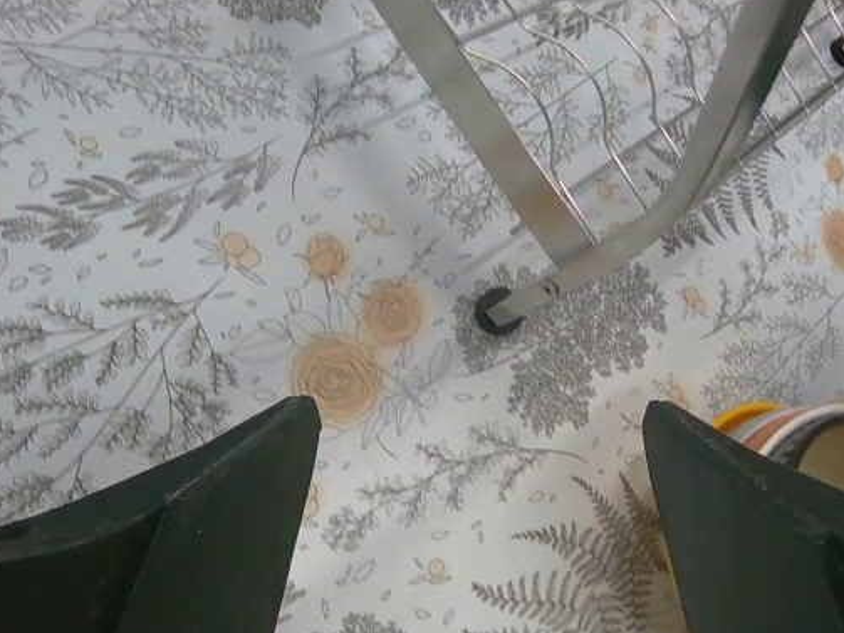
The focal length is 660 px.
Which way, and how far, should the hand shift sideways to be centered on the dish rack near (526, 26) in mm? Digits only. Use signs: + is right. Answer: 23
tool tip to the floral table cover near (213, 224), distance please
[mm] Digits only. Answer: 182
